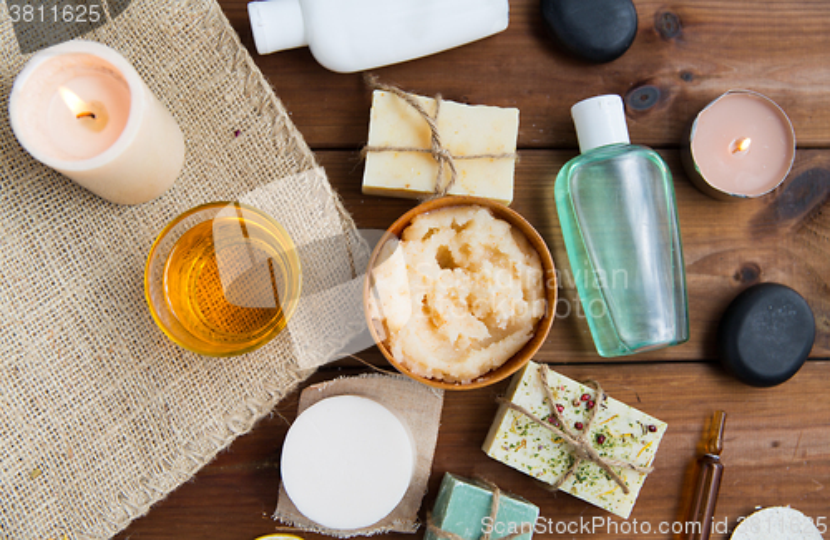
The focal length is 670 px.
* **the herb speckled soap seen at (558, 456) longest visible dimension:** 9 centimetres
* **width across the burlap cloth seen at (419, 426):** 9 centimetres
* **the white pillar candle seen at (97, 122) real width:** 6 centimetres
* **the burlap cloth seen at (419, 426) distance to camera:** 40 centimetres
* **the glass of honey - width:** 9 centimetres
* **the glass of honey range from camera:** 37 centimetres
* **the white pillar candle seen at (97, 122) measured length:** 9 centimetres
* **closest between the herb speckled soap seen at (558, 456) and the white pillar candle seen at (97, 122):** the white pillar candle
